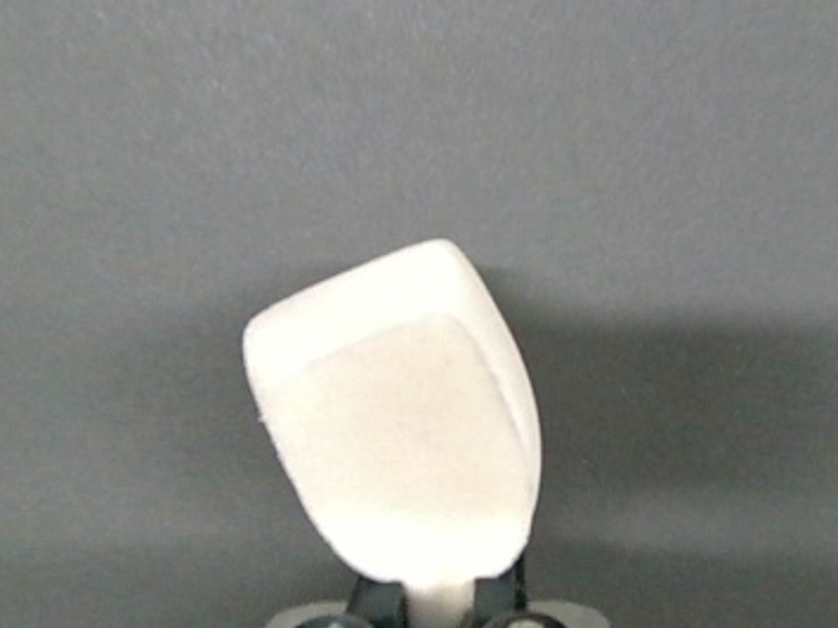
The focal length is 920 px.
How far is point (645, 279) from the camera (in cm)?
17.1
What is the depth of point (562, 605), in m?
0.151
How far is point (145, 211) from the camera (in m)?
0.167
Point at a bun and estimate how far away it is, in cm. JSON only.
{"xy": [397, 409], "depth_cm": 13.6}
